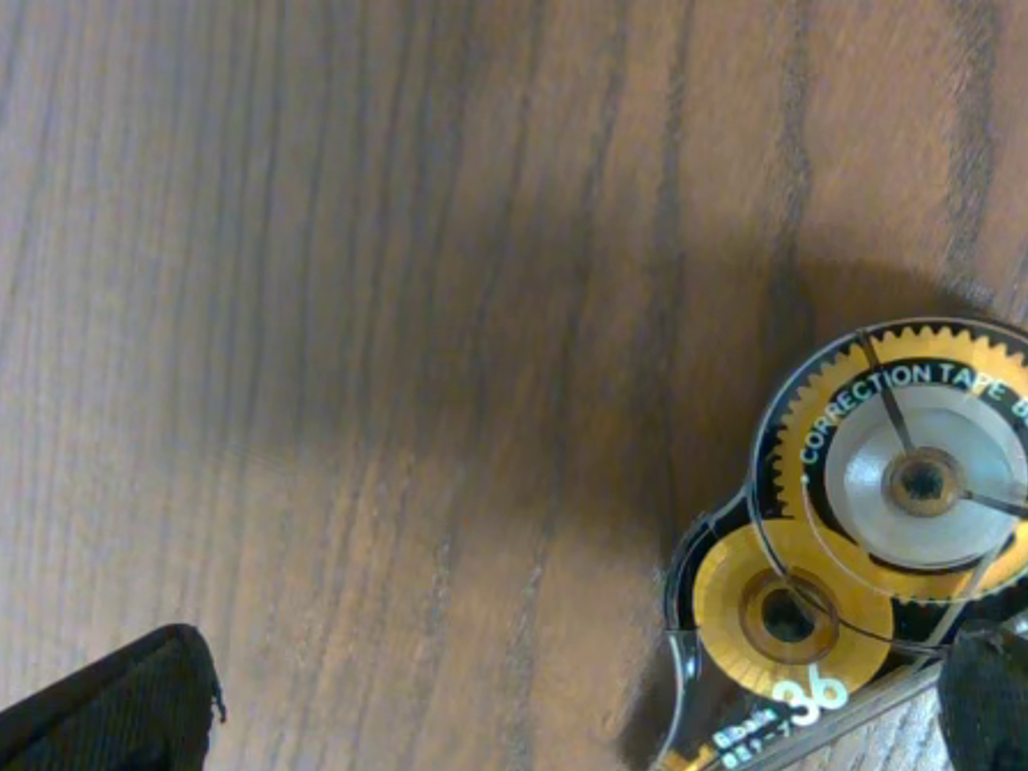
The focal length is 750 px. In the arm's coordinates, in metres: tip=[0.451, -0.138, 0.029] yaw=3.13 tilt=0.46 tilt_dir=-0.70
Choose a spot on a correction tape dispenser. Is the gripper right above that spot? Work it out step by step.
Correction tape dispenser: pixel (888, 553)
Going straight down, the gripper lands at: (651, 583)
Gap right in the picture ≈ 0.037 m
Gap up in the picture ≈ 0.013 m
Picture right, in the arm's axes = (cos(yaw), sin(yaw)) = (cos(3.13), sin(3.13)) = (-1.000, 0.012)
Picture up, in the arm's axes = (-sin(yaw), cos(yaw)) = (-0.012, -1.000)
Move = gap right × picture right + gap up × picture up = 0.037 × (-1.000, 0.012) + 0.013 × (-0.012, -1.000) = (-0.037, -0.013) m
Target = tip + move = (0.451, -0.138) + (-0.037, -0.013) = (0.414, -0.151) m
Length of the move = √((-0.037)² + (-0.013)²) = 0.039 m
Lined up (within 0.02 m)? 0.039 ≥ 0.02, so no
